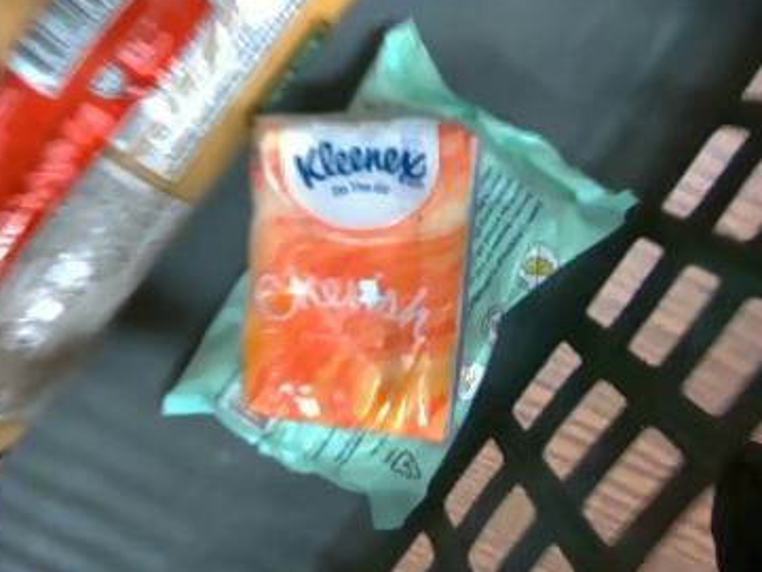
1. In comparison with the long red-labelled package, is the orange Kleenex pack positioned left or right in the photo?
Right.
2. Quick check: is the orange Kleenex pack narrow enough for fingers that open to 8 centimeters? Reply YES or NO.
YES.
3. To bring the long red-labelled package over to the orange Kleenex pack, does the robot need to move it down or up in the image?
Down.
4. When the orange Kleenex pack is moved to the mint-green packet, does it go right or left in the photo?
Right.
